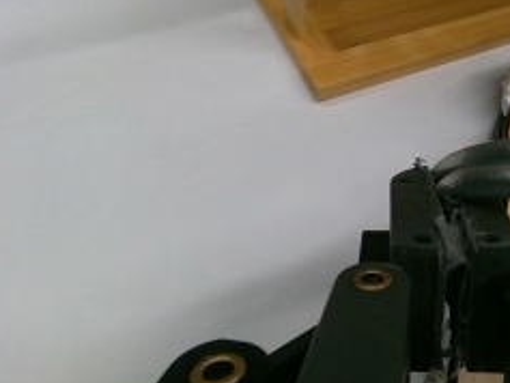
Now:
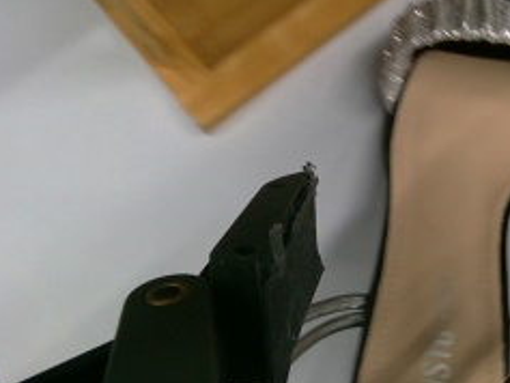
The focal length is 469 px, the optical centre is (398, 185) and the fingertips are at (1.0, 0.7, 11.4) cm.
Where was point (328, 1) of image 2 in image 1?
[453, 29]
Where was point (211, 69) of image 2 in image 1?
[339, 51]
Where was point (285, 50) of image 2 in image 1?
[408, 53]
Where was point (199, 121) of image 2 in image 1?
[314, 88]
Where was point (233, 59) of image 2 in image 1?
[360, 47]
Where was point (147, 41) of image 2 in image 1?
[293, 19]
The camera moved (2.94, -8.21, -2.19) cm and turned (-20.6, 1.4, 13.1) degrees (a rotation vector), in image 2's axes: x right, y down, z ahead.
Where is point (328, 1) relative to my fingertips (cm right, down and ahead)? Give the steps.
In image 1: (453, 29)
Lens distortion: small
Corrected for the turn = (453, 29) rotated by (20.6, -1.4, -13.1) degrees = (385, -203)
Shift in y = -203 - 1 = -204 px
Pixels from centre = -203 - 185 = -388 px
Depth = (focal length * move down - pixels from centre * move ahead) / shift = (469 * (-8.21) - (-388) * (-2.19)) / (-204) = (-3850.49 - 849.72) / (-204) = -4700.21 / (-204) = 23.0 cm
Right of the camera = (x - centre x) * depth / focal length = (328 - 398) * 23.0 / 469 = -3.4 cm
Down from the camera = (y - centre y) * depth / focal length = (1 - 185) * 23.0 / 469 = -9.0 cm
Offset = (right, down, depth) - fingertips = (-3.4, -9.0, 23.0) - (1.0, 0.7, 11.4) = (-4.4, -9.7, 11.6) cm
If I closed now, would that point be between the fingertips? no
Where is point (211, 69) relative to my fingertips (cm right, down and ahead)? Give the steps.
In image 1: (339, 51)
Lens distortion: small
Corrected for the turn = (339, 51) rotated by (20.6, -1.4, -13.1) degrees = (259, -138)
Shift in y = -138 - 69 = -207 px
Pixels from centre = -138 - 185 = -323 px
Depth = (focal length * move down - pixels from centre * move ahead) / shift = (469 * (-8.21) - (-323) * (-2.19)) / (-207) = (-3850.49 - 707.37) / (-207) = -4557.86 / (-207) = 22.0 cm
Right of the camera = (x - centre x) * depth / focal length = (211 - 398) * 22.0 / 469 = -8.8 cm
Down from the camera = (y - centre y) * depth / focal length = (69 - 185) * 22.0 / 469 = -5.4 cm
Offset = (right, down, depth) - fingertips = (-8.8, -5.4, 22.0) - (1.0, 0.7, 11.4) = (-9.8, -6.1, 10.6) cm
If I closed now, would that point be between the fingertips? no
